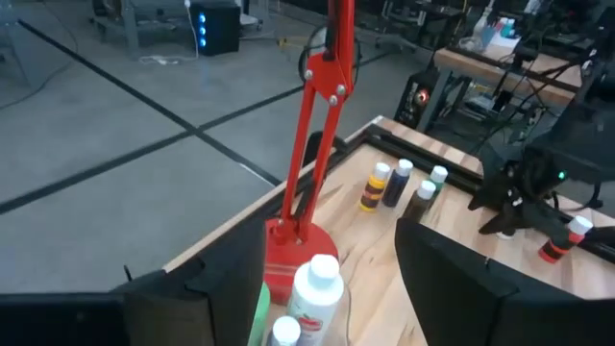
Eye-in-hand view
sideways + vertical offset from gripper axis to the white-capped bottle seen at column 319, row 282
A. left 0 centimeters, up 13 centimeters
B. left 0 centimeters, down 13 centimeters
Answer: B.
If I'm looking through this camera, how far away is the white-capped bottle seen at column 319, row 282?
A. 29 centimeters
B. 14 centimeters
Answer: A.
